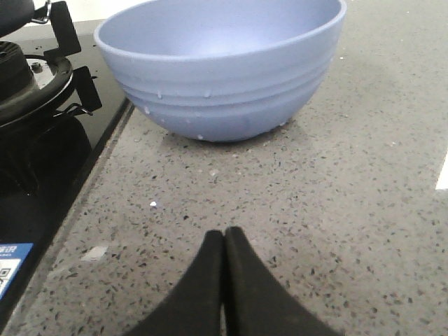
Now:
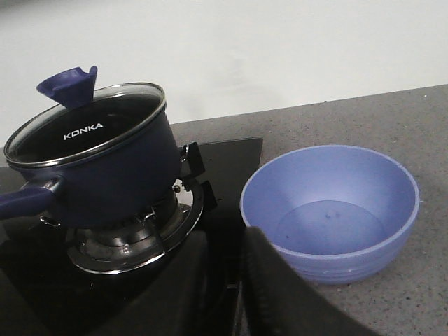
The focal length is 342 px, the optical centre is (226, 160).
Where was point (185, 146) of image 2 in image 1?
[47, 4]
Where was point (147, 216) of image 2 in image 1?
out of view
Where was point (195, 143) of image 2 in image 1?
[64, 3]
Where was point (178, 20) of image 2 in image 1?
out of view
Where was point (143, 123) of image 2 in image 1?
out of view
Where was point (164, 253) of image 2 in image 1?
out of view
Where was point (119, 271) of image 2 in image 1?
out of view
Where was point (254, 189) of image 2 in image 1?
[128, 28]
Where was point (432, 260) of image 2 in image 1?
[355, 121]
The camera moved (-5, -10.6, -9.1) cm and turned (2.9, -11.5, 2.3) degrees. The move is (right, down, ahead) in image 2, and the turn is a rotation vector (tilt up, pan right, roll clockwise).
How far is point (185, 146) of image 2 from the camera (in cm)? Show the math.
Same point in image 1: (47, 4)
Lens distortion: small
Corrected for the turn = (47, 4) rotated by (-2.9, 11.5, -2.3) degrees = (125, 41)
Disparity in y = 41 - 146 = -105 px
Pixels from centre = 41 - 160 = -119 px
Depth = (focal length * move down - pixels from centre * move ahead) / disparity = (342 * (-10.6) - (-119) * (-9.1)) / (-105) = (-3625.2 - 1082.9) / (-105) = -4708.1 / (-105) = 44.8 cm
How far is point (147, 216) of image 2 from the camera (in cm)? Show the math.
Same point in image 1: out of view, so can't triangulate
Depth: about 34.3 cm
